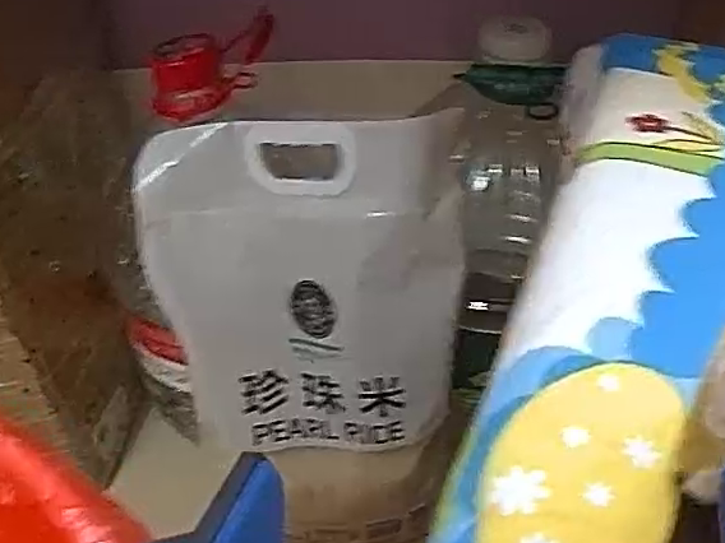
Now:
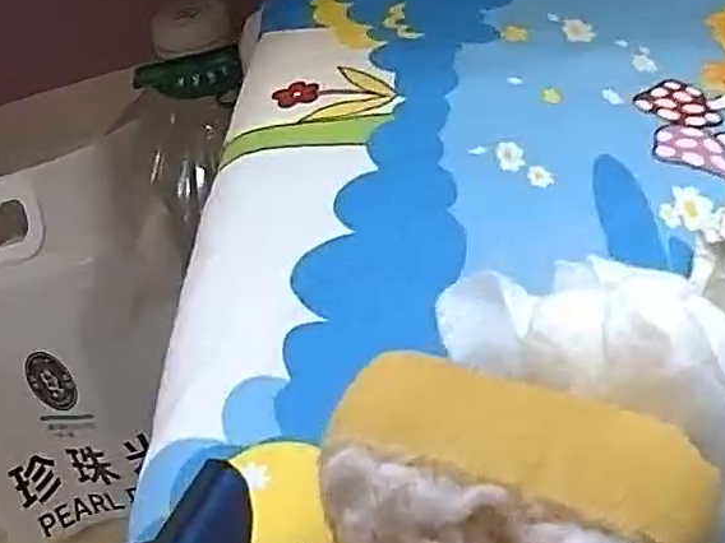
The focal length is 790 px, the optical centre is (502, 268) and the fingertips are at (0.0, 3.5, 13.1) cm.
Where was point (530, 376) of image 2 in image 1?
out of view
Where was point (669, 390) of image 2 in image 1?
out of view
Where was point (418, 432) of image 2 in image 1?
out of view
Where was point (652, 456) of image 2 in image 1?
out of view
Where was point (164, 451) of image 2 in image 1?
[532, 352]
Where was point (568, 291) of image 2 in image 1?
out of view
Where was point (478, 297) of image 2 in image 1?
out of view
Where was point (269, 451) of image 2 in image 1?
[622, 368]
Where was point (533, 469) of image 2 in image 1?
out of view
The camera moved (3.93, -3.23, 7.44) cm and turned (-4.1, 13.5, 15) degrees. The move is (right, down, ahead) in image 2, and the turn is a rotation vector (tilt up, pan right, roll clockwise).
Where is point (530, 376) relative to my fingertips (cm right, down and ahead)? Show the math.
Match in image 1: out of view, so can't triangulate
Depth by eye ≈ 13.9 cm
Right of the camera = (x − centre x) × depth / focal length = (530 − 502) × 13.9 / 790 = 0.5 cm
Down from the camera = (y − centre y) × depth / focal length = (376 − 268) × 13.9 / 790 = 1.9 cm
Offset = (right, down, depth) − fingertips = (0.5, 1.9, 13.9) − (0.0, 3.5, 13.1) = (0.5, -1.6, 0.8) cm
If I closed now, would that point be between the fingertips? maybe
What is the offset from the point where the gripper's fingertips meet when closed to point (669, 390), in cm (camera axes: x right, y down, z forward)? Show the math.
Match in image 1: out of view, so can't triangulate
Depth by eye ≈ 13.4 cm
Right of the camera = (x − centre x) × depth / focal length = (669 − 502) × 13.4 / 790 = 2.8 cm
Down from the camera = (y − centre y) × depth / focal length = (390 − 268) × 13.4 / 790 = 2.1 cm
Offset = (right, down, depth) − fingertips = (2.8, 2.1, 13.4) − (0.0, 3.5, 13.1) = (2.8, -1.4, 0.3) cm
If I closed now, would that point be between the fingertips? maybe
